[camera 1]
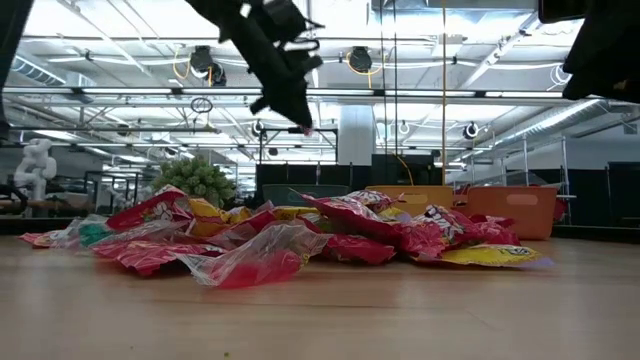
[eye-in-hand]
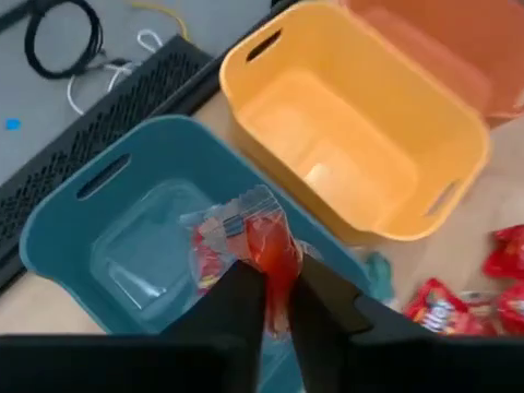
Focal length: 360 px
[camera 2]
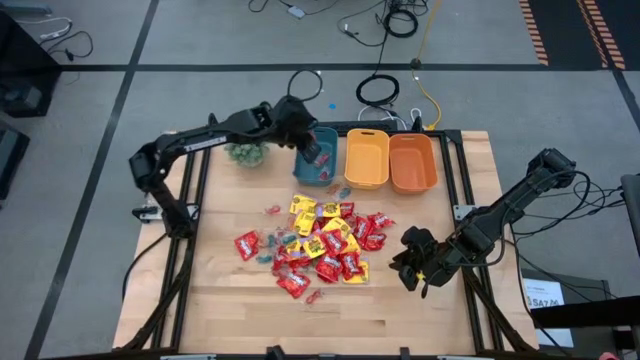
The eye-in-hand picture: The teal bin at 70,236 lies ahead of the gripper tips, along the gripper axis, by 12.8 cm.
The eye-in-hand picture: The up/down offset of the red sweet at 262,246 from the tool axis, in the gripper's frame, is 1.3 cm up.
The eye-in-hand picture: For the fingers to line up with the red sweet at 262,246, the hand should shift 0.7 cm left.
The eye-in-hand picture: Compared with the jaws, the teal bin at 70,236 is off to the left.
